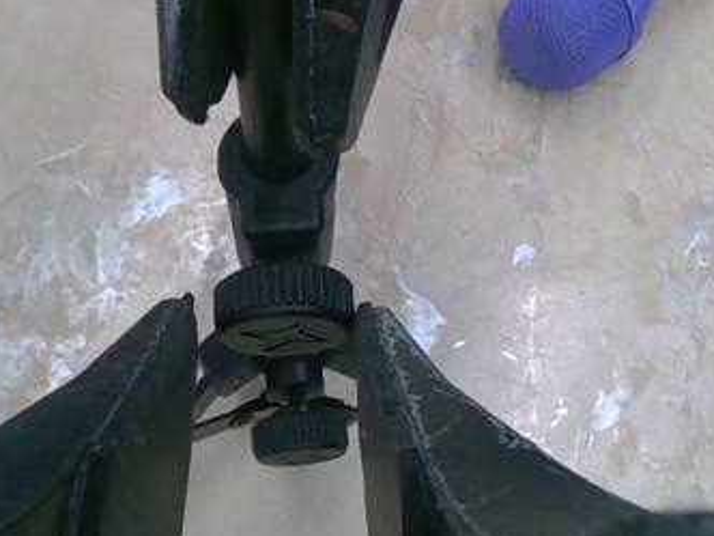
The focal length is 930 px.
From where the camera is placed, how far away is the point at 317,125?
0.11m

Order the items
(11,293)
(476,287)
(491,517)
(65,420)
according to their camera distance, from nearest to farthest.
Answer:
(491,517) → (65,420) → (11,293) → (476,287)

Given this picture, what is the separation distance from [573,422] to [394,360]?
21.4cm

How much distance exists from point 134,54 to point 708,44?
0.772 feet

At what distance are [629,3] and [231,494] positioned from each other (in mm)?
217

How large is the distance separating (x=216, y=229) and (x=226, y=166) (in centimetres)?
18.8

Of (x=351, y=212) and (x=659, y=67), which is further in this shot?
(x=659, y=67)

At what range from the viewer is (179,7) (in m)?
0.10

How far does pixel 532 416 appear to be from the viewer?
31.5 centimetres

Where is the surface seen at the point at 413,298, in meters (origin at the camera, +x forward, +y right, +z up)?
(0.325, 0.019, -0.010)

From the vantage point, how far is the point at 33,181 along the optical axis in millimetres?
320

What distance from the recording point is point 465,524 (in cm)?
7.0

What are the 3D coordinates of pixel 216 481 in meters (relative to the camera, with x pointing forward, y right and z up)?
(0.294, -0.044, -0.066)

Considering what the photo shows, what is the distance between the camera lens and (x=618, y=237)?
1.129ft

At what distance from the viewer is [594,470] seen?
312mm

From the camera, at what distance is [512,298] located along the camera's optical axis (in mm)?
330

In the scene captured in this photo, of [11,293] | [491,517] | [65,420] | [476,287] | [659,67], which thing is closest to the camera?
[491,517]

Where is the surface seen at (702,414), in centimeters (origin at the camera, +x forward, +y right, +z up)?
(32.4, 11.7, -4.9)

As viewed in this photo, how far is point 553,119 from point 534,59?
3.0cm

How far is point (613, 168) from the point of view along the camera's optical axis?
354mm

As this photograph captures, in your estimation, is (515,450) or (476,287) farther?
(476,287)

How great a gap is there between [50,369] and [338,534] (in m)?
0.10
